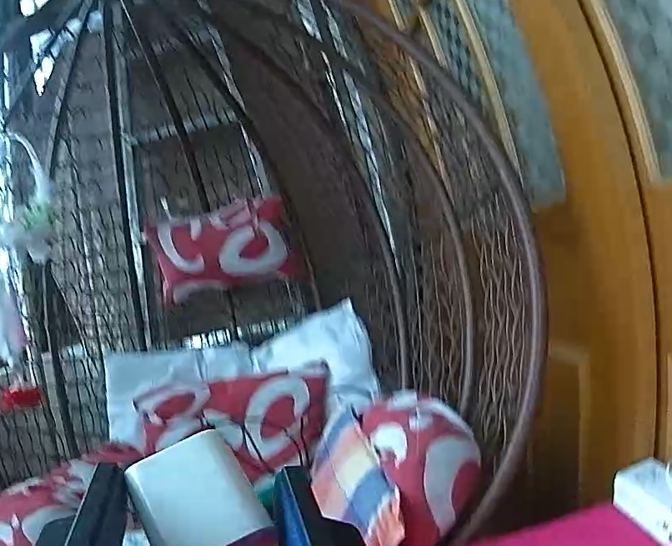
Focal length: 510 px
How big is the depth gap between the spot at pixel (263, 314) and the spot at pixel (405, 112)? Answer: Approx. 32.5 cm
Relative to the camera, is the spot at pixel (448, 267) nearer than the spot at pixel (157, 127)? (Y/N) Answer: Y
So how far is the spot at pixel (157, 127) from the spot at pixel (34, 1)? Answer: Approx. 129.0 cm
